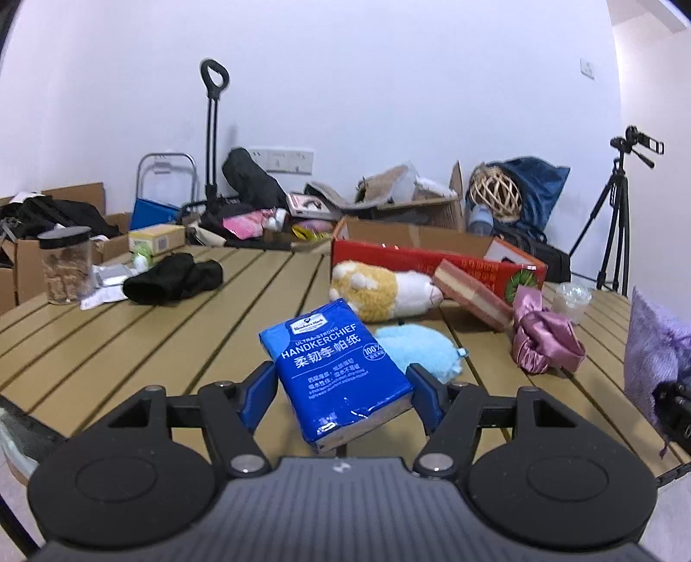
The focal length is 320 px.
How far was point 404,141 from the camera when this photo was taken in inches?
42.57

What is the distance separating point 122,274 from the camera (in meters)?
0.419

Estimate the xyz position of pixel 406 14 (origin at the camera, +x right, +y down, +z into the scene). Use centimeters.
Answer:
(24.4, -106.2, 89.2)

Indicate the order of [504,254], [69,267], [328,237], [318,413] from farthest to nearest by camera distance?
[328,237] → [504,254] → [69,267] → [318,413]

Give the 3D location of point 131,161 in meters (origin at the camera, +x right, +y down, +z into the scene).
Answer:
(-0.928, -0.562, 1.106)

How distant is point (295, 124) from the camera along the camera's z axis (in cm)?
107.6

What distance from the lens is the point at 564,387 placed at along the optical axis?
25.1cm

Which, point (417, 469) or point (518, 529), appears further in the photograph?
point (417, 469)

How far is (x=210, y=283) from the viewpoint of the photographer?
409 millimetres

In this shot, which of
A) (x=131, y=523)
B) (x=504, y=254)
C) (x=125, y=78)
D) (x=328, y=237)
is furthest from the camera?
(x=125, y=78)

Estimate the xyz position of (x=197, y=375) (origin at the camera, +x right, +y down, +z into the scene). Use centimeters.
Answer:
(-12.0, 7.0, 23.9)

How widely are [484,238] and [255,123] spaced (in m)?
0.929

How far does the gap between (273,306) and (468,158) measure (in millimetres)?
1036

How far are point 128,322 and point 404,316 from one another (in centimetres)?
31.8

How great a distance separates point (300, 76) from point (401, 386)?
4.026 feet

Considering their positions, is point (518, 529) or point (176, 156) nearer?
point (518, 529)

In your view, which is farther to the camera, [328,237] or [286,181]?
[286,181]

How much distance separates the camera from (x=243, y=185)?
3.364ft

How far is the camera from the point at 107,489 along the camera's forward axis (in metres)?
0.040

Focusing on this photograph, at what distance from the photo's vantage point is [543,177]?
918mm

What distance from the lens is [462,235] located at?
63.9cm

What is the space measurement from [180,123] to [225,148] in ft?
0.790

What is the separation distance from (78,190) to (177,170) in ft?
1.905
